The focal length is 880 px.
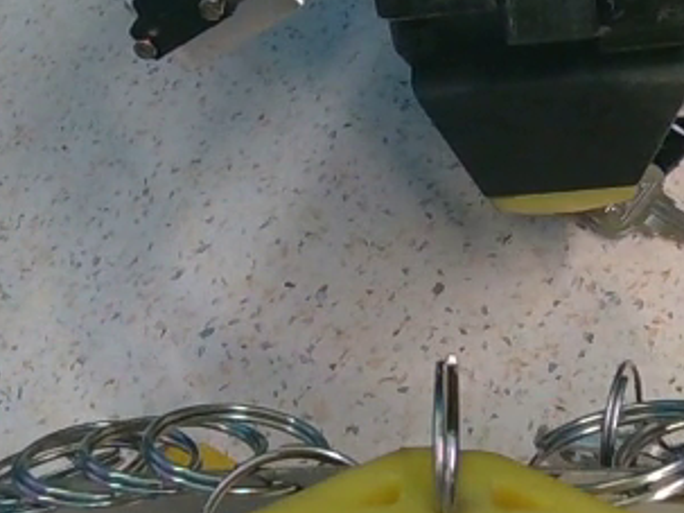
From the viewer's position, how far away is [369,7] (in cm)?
32.1

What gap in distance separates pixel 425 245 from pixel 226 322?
0.066 meters

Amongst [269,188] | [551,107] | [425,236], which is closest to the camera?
[551,107]

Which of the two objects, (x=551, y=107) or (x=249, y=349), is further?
(x=249, y=349)

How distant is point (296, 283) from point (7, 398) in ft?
0.336

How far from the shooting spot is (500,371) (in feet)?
0.774

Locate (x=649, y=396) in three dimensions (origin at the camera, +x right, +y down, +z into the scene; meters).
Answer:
(0.077, 0.035, 0.216)

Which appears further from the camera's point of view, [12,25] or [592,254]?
[12,25]

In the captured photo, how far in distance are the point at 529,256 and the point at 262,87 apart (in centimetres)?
12.7

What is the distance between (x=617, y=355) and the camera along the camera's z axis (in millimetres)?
225

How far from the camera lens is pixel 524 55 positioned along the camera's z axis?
6.81 inches

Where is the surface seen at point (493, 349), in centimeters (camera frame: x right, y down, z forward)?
(4.1, 2.5, 23.9)

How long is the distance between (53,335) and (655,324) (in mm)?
193

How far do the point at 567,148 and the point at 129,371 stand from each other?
0.530 ft

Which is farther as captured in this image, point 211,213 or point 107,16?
point 107,16

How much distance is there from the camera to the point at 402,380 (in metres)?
0.245

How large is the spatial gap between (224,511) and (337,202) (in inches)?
6.97

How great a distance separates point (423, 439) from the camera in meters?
0.235

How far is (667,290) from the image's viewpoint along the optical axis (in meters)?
0.227

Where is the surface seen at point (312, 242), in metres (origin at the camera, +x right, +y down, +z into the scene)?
(-0.009, -0.005, 0.280)

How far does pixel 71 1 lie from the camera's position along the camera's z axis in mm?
394

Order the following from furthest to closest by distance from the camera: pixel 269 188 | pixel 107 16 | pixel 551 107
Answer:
1. pixel 107 16
2. pixel 269 188
3. pixel 551 107

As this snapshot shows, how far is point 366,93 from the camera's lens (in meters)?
0.301
